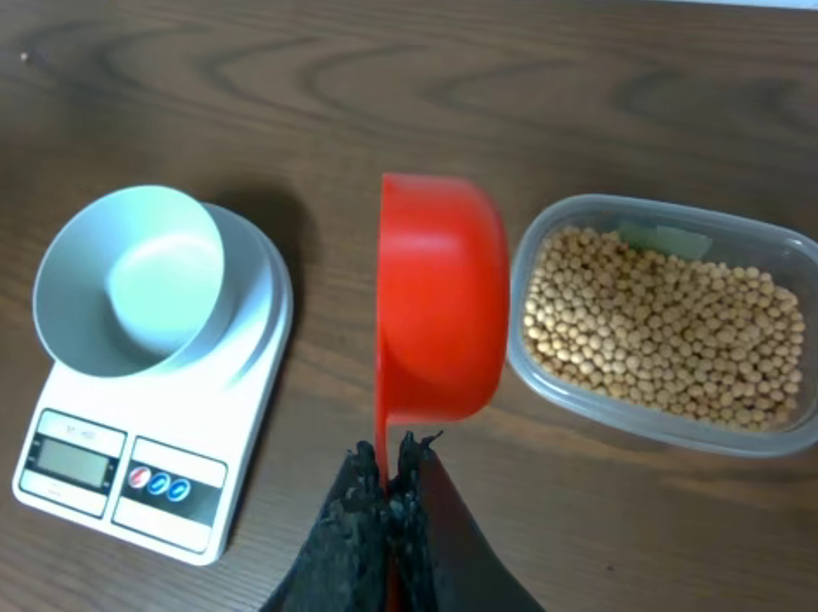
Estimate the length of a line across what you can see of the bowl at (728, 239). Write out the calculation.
Actual size ~ 12.1 cm
Opposite edges: (660, 440), (706, 211)
Apparent size = sqrt((706 - 660)**2 + (440 - 211)**2) = 234 px
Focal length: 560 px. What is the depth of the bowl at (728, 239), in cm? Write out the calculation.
Depth = focal length * actual size / apparent size = 560 * 12.1 / 234 = 29.0 cm
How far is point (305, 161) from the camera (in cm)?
42.7
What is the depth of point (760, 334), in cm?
29.0
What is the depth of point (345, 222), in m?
0.405
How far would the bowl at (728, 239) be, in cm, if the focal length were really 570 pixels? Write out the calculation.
Depth = focal length * actual size / apparent size = 570 * 12.1 / 234 = 29.5 cm
